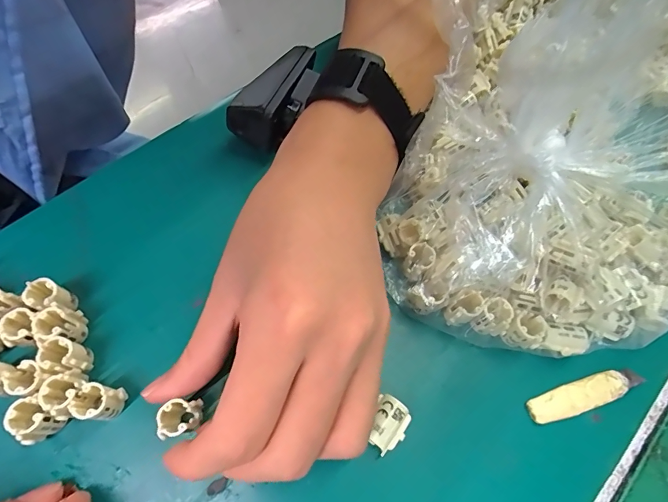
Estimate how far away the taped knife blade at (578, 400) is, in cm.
19.4
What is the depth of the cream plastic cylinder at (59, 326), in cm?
18.8
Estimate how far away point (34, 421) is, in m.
0.16
